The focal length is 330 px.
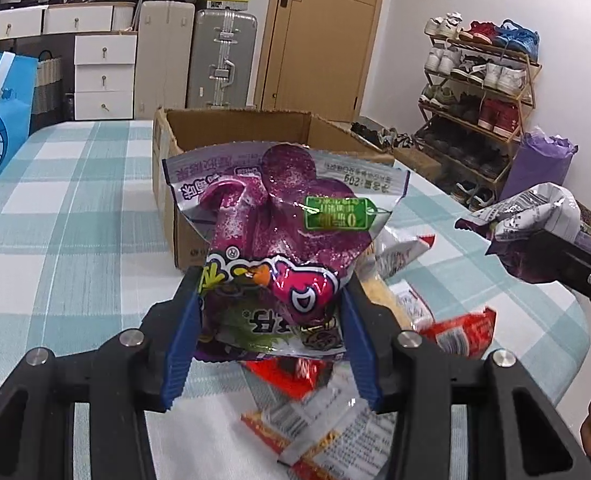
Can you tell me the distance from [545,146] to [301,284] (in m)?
2.179

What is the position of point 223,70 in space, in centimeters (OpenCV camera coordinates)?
(-49.0, -116.7, 204.5)

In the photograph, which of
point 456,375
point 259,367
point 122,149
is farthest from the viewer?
point 122,149

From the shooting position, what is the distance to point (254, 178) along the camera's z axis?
0.125m

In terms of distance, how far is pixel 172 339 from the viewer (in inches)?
3.19

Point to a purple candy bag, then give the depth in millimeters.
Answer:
(281,224), 122 millimeters

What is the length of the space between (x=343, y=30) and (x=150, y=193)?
9.842 feet

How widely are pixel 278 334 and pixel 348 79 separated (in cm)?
339.9

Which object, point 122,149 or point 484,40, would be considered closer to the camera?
point 122,149

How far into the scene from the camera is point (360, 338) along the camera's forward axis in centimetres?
8.7

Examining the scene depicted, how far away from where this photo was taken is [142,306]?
302 mm

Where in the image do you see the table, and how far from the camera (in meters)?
(28,229), 0.336 meters

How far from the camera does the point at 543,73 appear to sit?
161.9 centimetres

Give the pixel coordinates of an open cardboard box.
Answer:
(227,133)

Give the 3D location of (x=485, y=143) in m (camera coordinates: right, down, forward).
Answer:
(1.450, -0.663, 2.131)

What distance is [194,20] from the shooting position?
1787 mm

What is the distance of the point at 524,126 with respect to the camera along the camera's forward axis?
184.1 centimetres

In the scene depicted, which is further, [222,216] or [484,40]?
[484,40]

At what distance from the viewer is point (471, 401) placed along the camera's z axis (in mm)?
70

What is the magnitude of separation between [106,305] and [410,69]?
3177 millimetres
